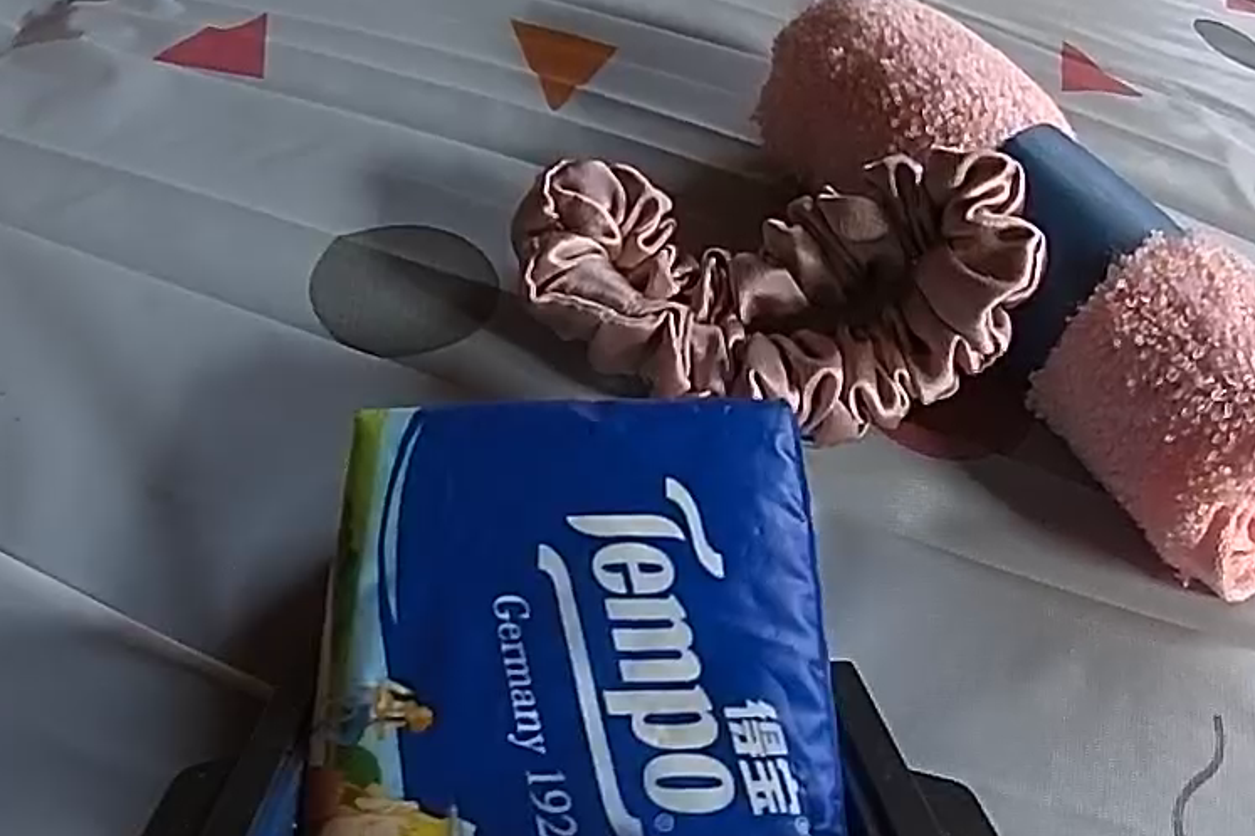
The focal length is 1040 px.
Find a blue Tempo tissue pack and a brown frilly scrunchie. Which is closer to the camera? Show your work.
Blue Tempo tissue pack: at (573, 826), depth: about 8.9 cm
Brown frilly scrunchie: at (881, 289), depth: about 14.9 cm
Comparison: 8.9 < 14.9
Closer to the camera: blue Tempo tissue pack
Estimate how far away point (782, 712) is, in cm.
9.5
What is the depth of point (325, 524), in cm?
13.7
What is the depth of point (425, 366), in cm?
15.6
